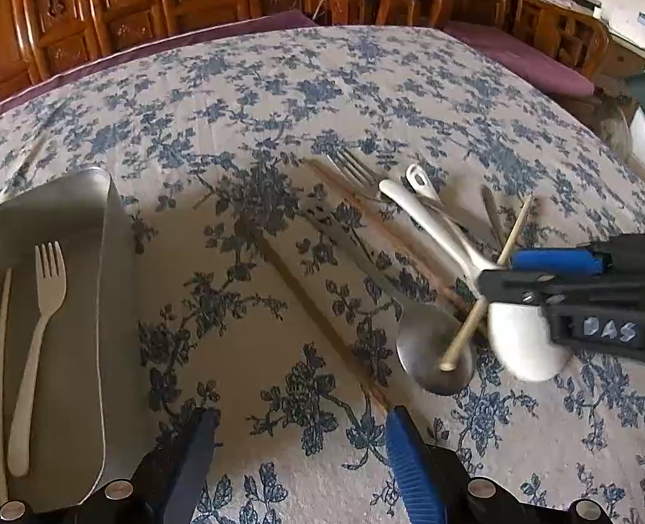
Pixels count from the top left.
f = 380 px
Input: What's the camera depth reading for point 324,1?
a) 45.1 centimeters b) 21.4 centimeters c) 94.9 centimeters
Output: c) 94.9 centimeters
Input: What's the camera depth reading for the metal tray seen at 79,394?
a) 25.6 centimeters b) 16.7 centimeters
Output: b) 16.7 centimeters
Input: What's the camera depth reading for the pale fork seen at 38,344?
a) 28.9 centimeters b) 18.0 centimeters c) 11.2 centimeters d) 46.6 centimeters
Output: b) 18.0 centimeters
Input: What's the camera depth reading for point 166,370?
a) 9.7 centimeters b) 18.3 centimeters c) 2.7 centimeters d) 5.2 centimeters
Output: b) 18.3 centimeters
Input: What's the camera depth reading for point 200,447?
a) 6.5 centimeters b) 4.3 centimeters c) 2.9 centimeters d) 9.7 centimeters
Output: d) 9.7 centimeters
